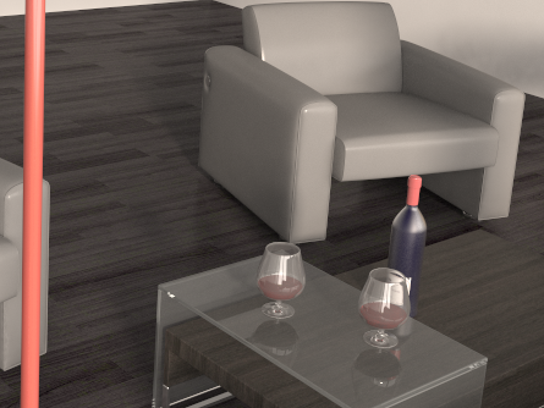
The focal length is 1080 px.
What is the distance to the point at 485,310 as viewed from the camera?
2.86 m

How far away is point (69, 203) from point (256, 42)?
0.94 m

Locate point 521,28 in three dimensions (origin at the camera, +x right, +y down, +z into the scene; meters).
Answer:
(1.39, -0.98, 5.99)

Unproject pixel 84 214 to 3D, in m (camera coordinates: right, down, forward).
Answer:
(-0.67, 0.04, 3.92)

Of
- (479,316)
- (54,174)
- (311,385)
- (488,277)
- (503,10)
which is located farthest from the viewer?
(503,10)

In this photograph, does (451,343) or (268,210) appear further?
(268,210)

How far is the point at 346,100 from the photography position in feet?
13.5

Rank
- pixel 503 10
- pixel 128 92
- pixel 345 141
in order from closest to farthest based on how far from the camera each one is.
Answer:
pixel 345 141, pixel 128 92, pixel 503 10

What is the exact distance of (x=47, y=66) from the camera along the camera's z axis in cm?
583

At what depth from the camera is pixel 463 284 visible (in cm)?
300

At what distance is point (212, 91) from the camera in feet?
13.7

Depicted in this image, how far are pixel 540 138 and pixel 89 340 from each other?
291 cm

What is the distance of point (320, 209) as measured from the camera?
12.2 feet

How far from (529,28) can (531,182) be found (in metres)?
1.63

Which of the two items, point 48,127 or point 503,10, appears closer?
point 48,127

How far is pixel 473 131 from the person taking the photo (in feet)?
12.6

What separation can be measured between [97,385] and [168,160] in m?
1.80

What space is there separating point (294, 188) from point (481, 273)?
0.81 metres

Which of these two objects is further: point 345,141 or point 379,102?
point 379,102

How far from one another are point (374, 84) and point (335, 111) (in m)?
0.78

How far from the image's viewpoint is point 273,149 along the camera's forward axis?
373cm

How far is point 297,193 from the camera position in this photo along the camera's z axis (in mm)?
3659

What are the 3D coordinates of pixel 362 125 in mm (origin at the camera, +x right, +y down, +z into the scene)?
(315, -275, 3764)
